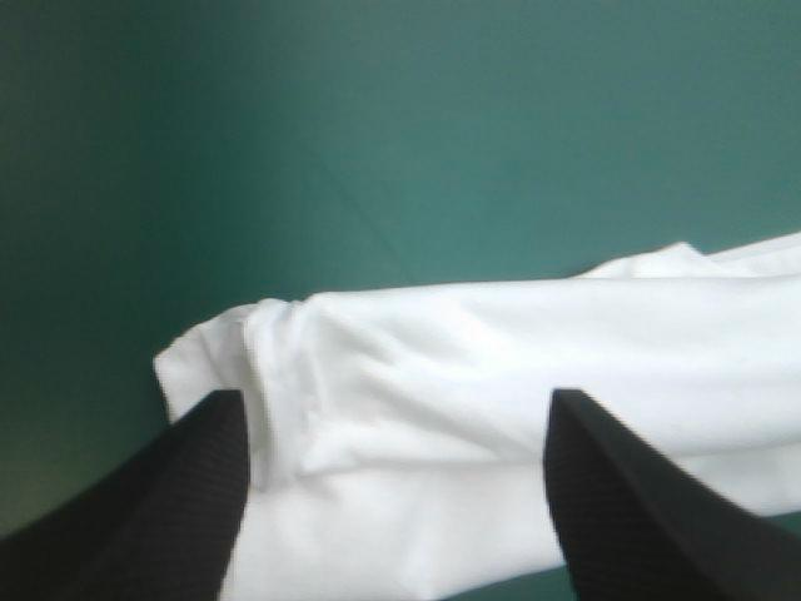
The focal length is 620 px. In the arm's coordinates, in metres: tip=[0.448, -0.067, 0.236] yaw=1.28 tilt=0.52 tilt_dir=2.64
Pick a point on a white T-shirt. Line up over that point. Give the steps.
White T-shirt: at (396, 401)
Where the gripper would land: (358, 391)
Error right in the image: about 0.016 m
Error up in the image: about -0.004 m
Image right, in the arm's axes = (cos(yaw), sin(yaw)) = (cos(1.28), sin(1.28)) = (0.287, 0.958)
Image up, in the arm's axes = (-sin(yaw), cos(yaw)) = (-0.958, 0.287)
Move = error right * image right + error up * image up = 0.016 * (0.287, 0.958) + (-0.004) * (-0.958, 0.287) = (0.008, 0.014) m
Goal = tip + move = (0.448, -0.067) + (0.008, 0.014) = (0.456, -0.053) m
Length of the move = sqrt(0.008^2 + 0.014^2) = 0.016 m
Lined up to begin with (within 0.02 m)? 0.016 < 0.02, so yes
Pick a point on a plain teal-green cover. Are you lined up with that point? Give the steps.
Plain teal-green cover: at (207, 157)
Where the gripper would land: (358, 391)
Error right in the image: about -0.067 m
Error up in the image: about 0.108 m
Image right, in the arm's axes = (cos(yaw), sin(yaw)) = (cos(1.28), sin(1.28)) = (0.287, 0.958)
Image up, in the arm's axes = (-sin(yaw), cos(yaw)) = (-0.958, 0.287)
Move = error right * image right + error up * image up = -0.067 * (0.287, 0.958) + 0.108 * (-0.958, 0.287) = (-0.123, -0.033) m
Goal = tip + move = (0.448, -0.067) + (-0.123, -0.033) = (0.325, -0.100) m
Length of the move = sqrt((-0.123)^2 + (-0.033)^2) = 0.127 m
Lined up (within 0.02 m)? 0.127 >= 0.02, so no
